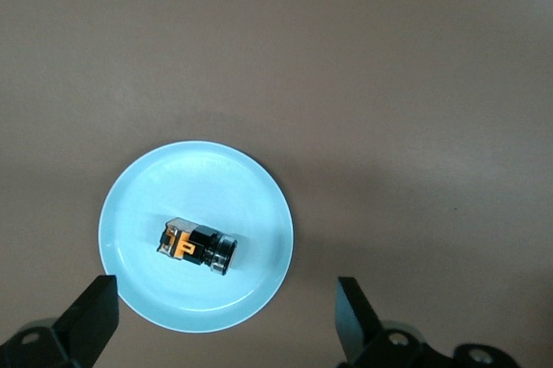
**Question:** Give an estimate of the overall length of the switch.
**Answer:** 2.7 inches

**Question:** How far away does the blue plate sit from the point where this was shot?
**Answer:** 14.5 inches

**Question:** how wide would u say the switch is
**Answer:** 1.3 inches

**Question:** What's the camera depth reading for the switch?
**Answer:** 13.1 inches

